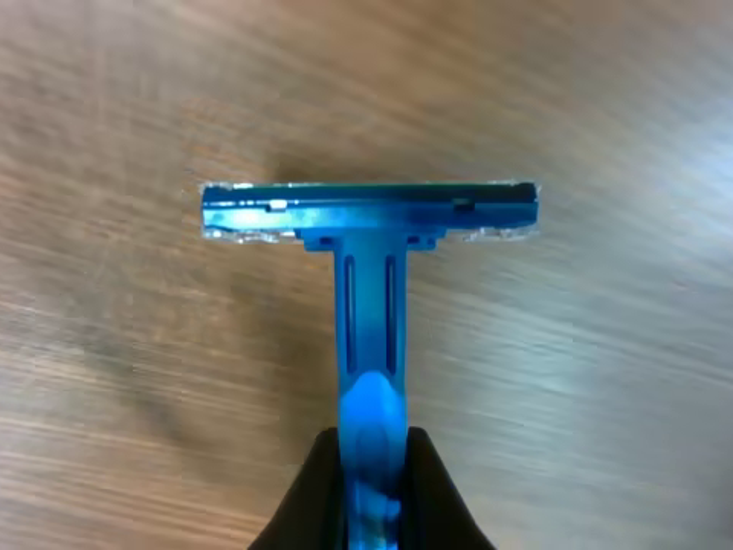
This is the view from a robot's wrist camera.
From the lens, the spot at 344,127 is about 3 in away.
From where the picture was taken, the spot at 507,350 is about 4 in away.
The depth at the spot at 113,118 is 3 in.
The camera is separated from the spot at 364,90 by 3 in.
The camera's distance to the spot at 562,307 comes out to 4 in.
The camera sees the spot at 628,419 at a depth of 5 in.
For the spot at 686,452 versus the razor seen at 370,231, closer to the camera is the razor seen at 370,231.
